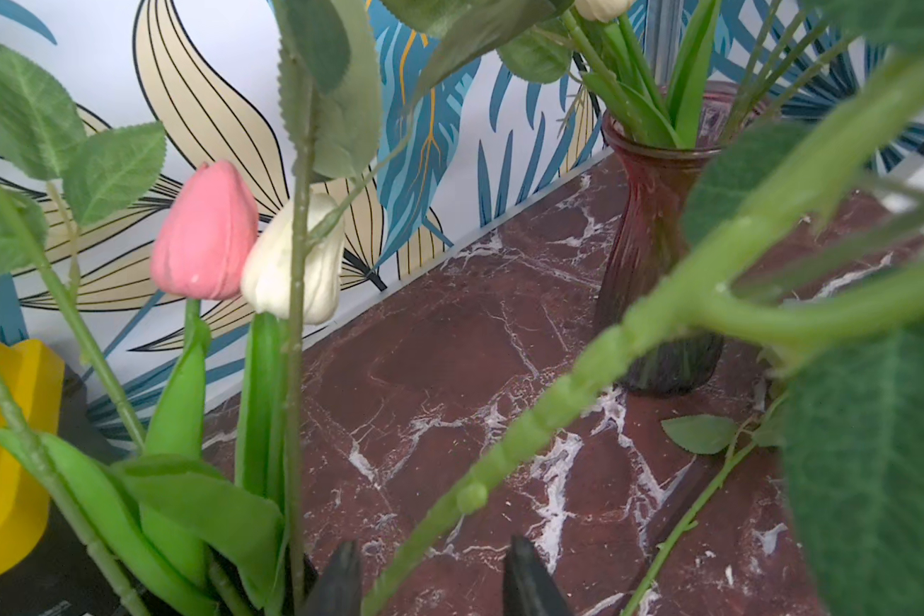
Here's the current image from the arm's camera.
Q1. Scanning the gripper right-to-left across the camera view, does it line up with the vase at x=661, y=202 after or before crossing where it is now?
A1. Before.

Q2. If the camera had to dodge the vase, which way should it dodge, left or right?
A2. Left.

